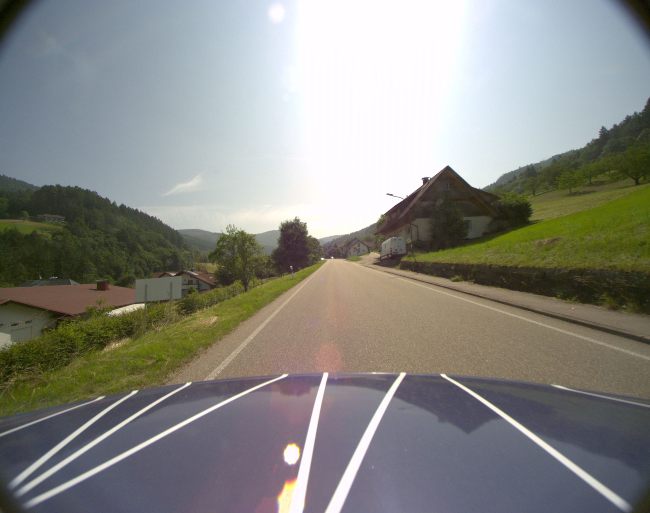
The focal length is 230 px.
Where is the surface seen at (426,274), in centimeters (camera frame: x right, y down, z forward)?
(697, 105, 1580)

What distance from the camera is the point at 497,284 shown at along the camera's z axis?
358 inches

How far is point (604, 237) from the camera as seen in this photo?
6.95 metres

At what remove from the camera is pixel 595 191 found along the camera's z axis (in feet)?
196

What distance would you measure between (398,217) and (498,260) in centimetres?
2365

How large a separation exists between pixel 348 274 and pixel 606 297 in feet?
55.6

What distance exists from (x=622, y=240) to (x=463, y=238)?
2383 cm

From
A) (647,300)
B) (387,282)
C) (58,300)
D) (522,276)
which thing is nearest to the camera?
(647,300)

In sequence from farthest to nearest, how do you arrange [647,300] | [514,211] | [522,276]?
[514,211], [522,276], [647,300]

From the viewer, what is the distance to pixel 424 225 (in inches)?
1206

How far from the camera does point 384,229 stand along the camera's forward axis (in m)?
37.3

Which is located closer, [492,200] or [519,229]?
[519,229]

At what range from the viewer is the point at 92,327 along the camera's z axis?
1199cm

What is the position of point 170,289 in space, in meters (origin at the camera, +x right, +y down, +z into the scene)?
(-4.79, 0.95, 7.03)

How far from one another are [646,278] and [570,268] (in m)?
1.67

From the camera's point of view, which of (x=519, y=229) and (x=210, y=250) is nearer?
(x=210, y=250)

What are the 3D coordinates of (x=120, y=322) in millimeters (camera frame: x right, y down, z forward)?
(-11918, 3688, 13202)

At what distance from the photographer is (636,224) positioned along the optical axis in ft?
21.5

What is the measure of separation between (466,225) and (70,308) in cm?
4479

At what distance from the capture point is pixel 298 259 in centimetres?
4296

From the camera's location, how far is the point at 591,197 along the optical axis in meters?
48.8

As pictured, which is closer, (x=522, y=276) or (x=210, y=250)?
(x=522, y=276)

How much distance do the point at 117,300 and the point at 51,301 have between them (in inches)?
246
